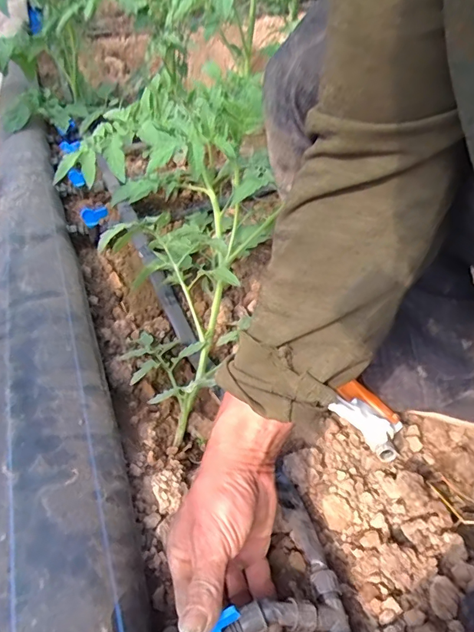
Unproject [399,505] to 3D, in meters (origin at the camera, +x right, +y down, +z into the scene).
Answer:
(0.164, 0.193, 0.457)

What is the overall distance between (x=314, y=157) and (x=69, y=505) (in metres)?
0.335

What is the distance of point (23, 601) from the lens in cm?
30.5

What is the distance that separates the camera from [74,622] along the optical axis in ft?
0.977

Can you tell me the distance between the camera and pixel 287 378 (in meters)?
0.331

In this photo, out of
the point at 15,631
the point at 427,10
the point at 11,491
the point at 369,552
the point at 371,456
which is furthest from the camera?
the point at 371,456

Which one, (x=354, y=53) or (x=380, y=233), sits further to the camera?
(x=380, y=233)

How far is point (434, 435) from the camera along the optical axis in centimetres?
59.5

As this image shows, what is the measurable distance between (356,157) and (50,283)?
17.58 inches

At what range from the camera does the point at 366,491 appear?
457 millimetres

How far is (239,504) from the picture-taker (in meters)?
0.325

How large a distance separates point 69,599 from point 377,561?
0.263m

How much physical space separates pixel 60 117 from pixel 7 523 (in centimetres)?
112.3

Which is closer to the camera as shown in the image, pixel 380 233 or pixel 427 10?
pixel 427 10

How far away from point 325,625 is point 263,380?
195mm

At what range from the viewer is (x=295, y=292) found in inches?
12.77

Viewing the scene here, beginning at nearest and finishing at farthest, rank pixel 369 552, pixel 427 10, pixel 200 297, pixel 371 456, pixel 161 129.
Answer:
pixel 427 10 → pixel 369 552 → pixel 371 456 → pixel 161 129 → pixel 200 297

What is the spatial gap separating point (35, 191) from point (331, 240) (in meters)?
0.680

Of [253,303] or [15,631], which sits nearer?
[15,631]

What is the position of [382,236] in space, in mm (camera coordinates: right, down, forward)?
(95, -51, 304)

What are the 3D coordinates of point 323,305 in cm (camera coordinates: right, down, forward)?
(5.9, -0.6, 31.7)

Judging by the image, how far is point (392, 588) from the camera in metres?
0.385

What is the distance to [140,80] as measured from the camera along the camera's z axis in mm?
1195
